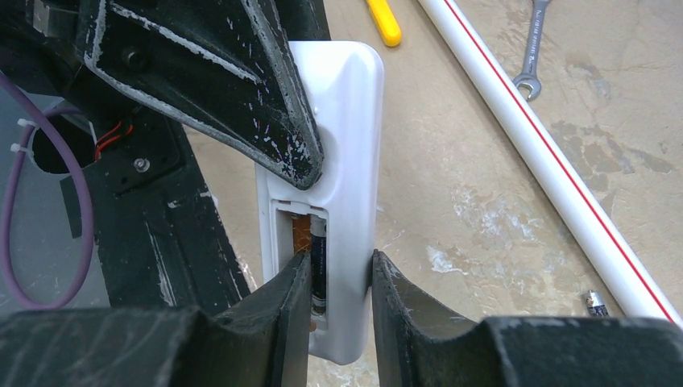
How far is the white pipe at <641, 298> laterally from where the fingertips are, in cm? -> right: 18.8
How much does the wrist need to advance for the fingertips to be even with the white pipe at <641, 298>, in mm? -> 21
